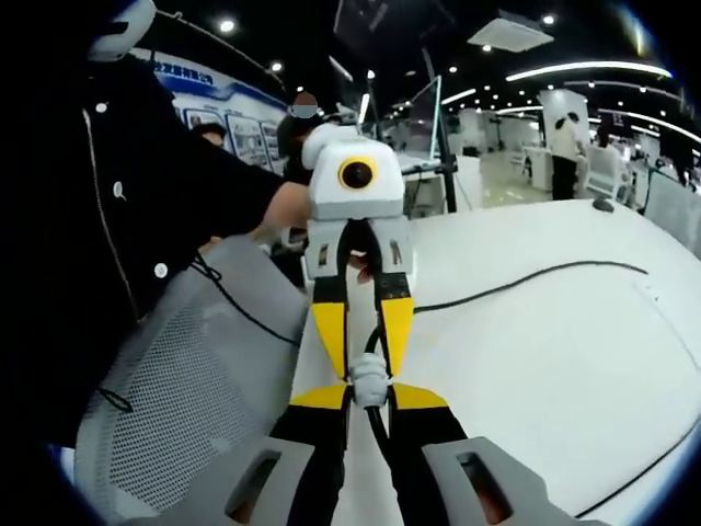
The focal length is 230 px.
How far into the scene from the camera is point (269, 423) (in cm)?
20.4

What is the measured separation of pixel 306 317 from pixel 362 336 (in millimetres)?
120

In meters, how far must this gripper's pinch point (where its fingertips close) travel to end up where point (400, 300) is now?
0.053

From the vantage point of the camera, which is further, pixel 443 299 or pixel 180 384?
pixel 443 299

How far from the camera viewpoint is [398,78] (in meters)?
3.459

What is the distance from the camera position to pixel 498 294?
0.948 feet

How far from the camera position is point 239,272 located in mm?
294

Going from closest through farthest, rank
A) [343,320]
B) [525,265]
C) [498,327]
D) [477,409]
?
[343,320]
[477,409]
[498,327]
[525,265]

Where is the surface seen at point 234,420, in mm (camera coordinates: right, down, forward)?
(-128, 152, 177)

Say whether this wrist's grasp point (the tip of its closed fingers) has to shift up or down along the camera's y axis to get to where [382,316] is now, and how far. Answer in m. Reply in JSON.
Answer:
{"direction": "up", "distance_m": 0.034}

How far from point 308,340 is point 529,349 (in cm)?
28.1

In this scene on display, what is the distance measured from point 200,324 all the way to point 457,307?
320 millimetres

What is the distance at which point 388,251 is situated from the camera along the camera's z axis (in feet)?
0.575

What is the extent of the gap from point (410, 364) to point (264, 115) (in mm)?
3939

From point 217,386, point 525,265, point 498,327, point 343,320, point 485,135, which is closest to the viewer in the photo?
point 343,320

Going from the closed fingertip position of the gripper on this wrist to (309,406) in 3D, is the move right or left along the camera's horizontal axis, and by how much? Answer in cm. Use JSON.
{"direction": "left", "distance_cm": 2.4}

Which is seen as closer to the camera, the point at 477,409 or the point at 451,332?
the point at 477,409

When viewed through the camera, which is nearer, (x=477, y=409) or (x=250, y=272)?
(x=477, y=409)

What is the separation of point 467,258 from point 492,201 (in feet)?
9.756

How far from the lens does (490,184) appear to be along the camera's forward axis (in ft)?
11.137

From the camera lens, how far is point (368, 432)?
0.175 meters

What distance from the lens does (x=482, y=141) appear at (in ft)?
14.085

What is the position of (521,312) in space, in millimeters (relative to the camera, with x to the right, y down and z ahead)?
(212, 53, 246)

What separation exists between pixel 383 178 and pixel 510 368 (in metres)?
0.221

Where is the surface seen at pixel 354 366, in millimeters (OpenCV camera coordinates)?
(-3, 51, 119)

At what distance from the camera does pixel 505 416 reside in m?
0.147

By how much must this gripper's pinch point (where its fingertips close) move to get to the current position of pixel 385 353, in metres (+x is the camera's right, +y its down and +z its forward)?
(0.012, -0.011, 0.012)
